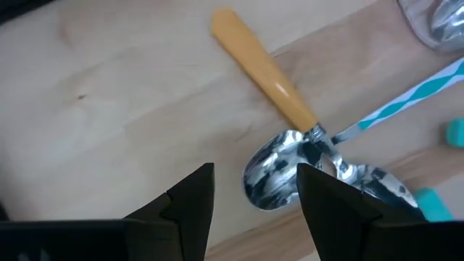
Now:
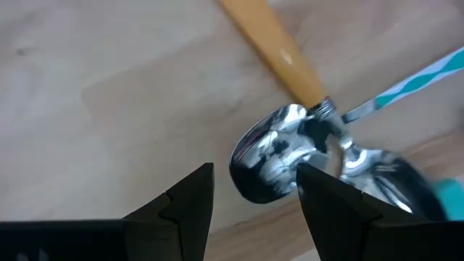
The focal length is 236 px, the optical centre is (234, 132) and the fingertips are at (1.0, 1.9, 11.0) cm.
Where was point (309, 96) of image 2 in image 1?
[304, 123]
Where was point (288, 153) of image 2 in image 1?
[287, 170]
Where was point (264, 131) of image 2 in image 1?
[268, 153]
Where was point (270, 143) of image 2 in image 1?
[272, 162]
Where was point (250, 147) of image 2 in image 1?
[257, 166]
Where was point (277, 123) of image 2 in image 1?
[277, 146]
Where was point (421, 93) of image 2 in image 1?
[396, 118]
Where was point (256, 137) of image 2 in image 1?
[262, 157]
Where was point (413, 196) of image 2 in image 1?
[396, 203]
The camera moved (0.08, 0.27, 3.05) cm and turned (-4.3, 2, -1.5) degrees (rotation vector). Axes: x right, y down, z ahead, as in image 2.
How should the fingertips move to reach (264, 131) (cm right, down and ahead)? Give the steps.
In image 1: (268, 153)
Lens distortion: small
Without the rotation = (268, 153) rotated by (4.3, -2, 1.5) degrees = (259, 136)
Shift in x = 259 - 264 = -5 px, too small to triangulate
Depth by eye ≈ 11.3 cm
Right of the camera = (x - centre x) × depth / focal length = (264 - 234) × 11.3 / 236 = 1.4 cm
Down from the camera = (y - centre y) × depth / focal length = (131 - 132) × 11.3 / 236 = 0.0 cm
From the fingertips = (right, down, depth) - fingertips = (1.4, 0.0, 11.3) - (1.0, 1.9, 11.0) = (0.4, -1.9, 0.3) cm
Would closing now pinch that exact spot? maybe
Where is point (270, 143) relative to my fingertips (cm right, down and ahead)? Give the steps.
In image 1: (272, 162)
Lens distortion: small
Without the rotation = (272, 162) rotated by (4.3, -2, 1.5) degrees = (263, 145)
Shift in x = 263 - 270 = -7 px, too small to triangulate
Depth by eye ≈ 11.3 cm
Right of the camera = (x - centre x) × depth / focal length = (270 - 234) × 11.3 / 236 = 1.7 cm
Down from the camera = (y - centre y) × depth / focal length = (143 - 132) × 11.3 / 236 = 0.5 cm
From the fingertips = (right, down, depth) - fingertips = (1.7, 0.5, 11.3) - (1.0, 1.9, 11.0) = (0.7, -1.4, 0.3) cm
Would closing now pinch that exact spot? maybe
